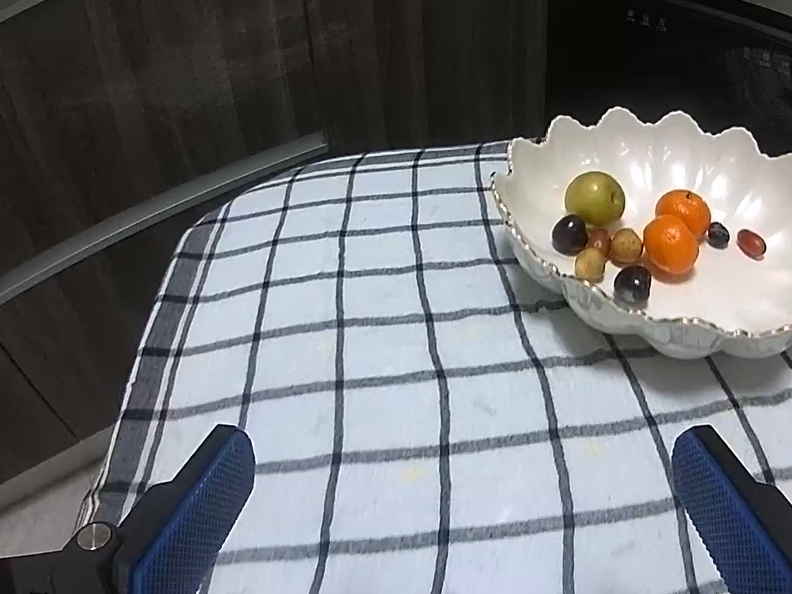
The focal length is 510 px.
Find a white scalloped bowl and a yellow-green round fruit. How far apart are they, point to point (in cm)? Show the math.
White scalloped bowl: at (739, 306), depth ≈ 33.4 cm
Yellow-green round fruit: at (595, 197), depth ≈ 38.1 cm
Difference across the image ≈ 13.0 cm
Depth difference = 38.1 - 33.4 = 4.7 cm
Straight-line distance = √(difference across the image² + depth difference²) = √(13.0² + 4.7²) = 13.8 cm
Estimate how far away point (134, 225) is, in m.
0.588
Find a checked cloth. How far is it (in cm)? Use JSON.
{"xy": [461, 591], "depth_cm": 21.0}
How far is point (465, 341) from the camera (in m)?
0.335
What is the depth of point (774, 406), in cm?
27.4
